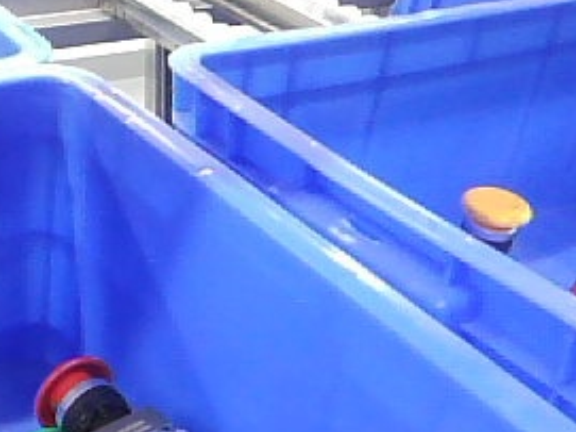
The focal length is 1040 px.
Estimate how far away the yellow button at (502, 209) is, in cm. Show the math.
Physical size ~ 3.8 cm
Edge pixels: (464, 203), (533, 214)
Size in the image = sqrt((533 - 464)**2 + (214 - 203)**2) = 70 px
Distance from the camera = focal length * physical size / size in the image = 1040 * 3.8 / 70 = 56.5 cm
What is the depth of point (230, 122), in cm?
46.6
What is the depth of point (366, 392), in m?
0.338
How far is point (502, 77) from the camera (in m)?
0.637
